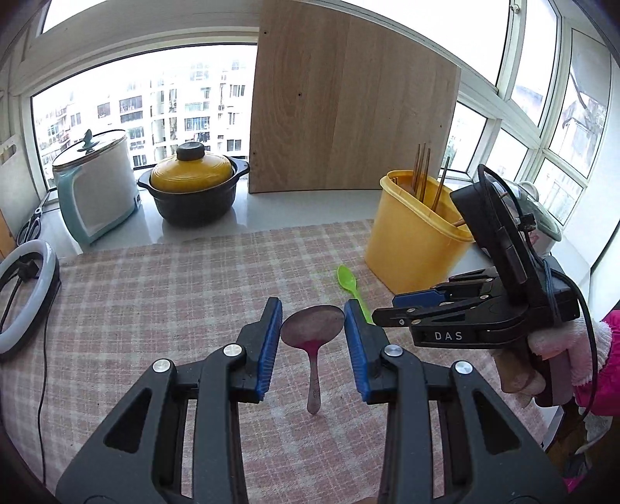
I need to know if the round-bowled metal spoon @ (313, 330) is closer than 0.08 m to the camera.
no
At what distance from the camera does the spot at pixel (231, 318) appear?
0.260 m
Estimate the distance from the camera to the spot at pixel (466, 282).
0.184 m
